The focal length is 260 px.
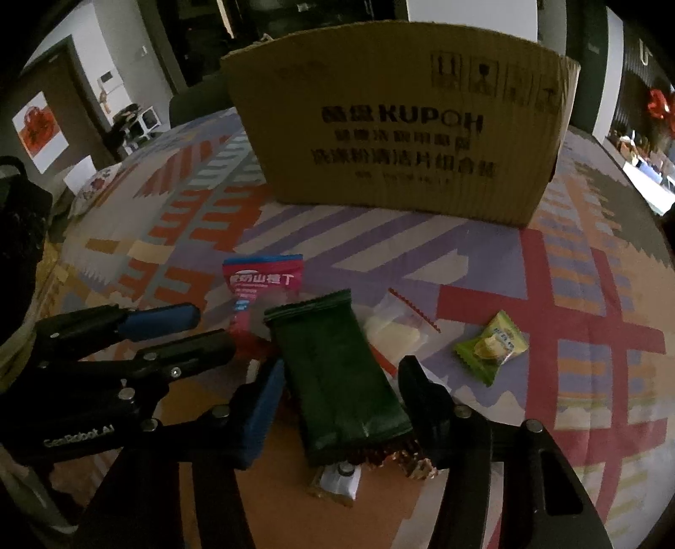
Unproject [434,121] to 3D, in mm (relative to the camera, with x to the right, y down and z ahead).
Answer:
(57, -103, 127)

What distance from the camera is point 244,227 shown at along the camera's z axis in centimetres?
22.9

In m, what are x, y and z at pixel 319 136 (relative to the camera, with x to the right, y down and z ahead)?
(-0.015, -0.108, 0.159)

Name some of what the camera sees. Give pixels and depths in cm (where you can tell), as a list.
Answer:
- long dark green foil packet [333,376]: 12.1 cm
- big brown cardboard box [401,126]: 13.7 cm
- small light green candy wrapper [492,344]: 12.7 cm
- bench [591,270]

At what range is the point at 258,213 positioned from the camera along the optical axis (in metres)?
0.237

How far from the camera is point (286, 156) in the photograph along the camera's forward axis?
18.0 cm

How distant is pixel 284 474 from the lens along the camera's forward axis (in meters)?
0.118

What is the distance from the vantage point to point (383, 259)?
18.4cm

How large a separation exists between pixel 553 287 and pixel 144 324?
283 mm

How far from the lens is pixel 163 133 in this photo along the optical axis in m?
0.631

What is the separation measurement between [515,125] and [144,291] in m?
0.342

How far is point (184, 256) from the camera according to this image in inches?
8.85

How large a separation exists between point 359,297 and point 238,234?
13.3 cm

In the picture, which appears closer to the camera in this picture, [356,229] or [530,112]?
[530,112]

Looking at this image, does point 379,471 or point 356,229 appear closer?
point 379,471

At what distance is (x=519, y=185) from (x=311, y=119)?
153mm

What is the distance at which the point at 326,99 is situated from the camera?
0.431 feet

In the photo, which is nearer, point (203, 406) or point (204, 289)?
point (203, 406)
